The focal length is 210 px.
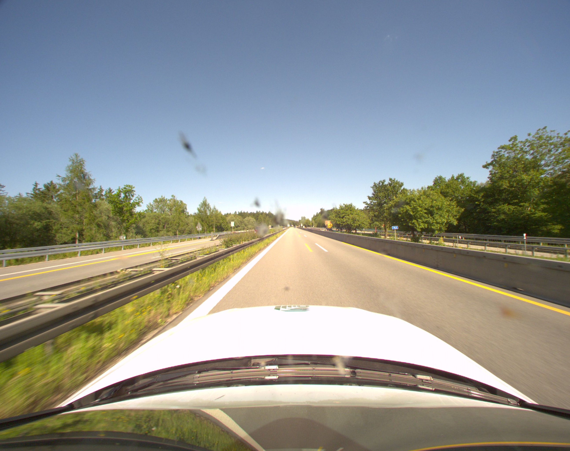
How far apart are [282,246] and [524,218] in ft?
111

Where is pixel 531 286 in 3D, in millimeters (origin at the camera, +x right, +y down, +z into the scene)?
(5044, 1274, 4433)

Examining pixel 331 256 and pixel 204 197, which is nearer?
pixel 331 256

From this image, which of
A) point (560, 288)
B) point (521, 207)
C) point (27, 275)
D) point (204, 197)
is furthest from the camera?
point (204, 197)

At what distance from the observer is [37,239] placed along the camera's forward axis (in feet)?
101

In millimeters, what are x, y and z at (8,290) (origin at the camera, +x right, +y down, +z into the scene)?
(-8830, 2059, 6704)

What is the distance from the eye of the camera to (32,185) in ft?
171

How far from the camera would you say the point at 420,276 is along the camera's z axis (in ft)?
19.9

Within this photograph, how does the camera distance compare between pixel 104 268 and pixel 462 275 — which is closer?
pixel 462 275

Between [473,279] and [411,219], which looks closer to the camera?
[473,279]

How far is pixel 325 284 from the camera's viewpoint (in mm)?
5569

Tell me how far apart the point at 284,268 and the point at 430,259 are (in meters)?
5.24

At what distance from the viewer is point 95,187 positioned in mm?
22067

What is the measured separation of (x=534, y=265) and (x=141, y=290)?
752cm

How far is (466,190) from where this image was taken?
38633 millimetres

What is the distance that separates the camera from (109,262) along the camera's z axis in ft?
39.9

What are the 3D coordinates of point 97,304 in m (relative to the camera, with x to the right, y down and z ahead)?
(-2.46, 1.02, 2.74)

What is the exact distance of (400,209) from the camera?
1986 cm

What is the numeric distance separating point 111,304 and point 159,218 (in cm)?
6961

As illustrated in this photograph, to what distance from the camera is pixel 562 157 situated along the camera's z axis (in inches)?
987

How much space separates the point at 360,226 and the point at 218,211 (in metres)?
41.7

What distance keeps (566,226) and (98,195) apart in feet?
165

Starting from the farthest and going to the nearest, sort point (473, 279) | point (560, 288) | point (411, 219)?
point (411, 219) > point (473, 279) > point (560, 288)
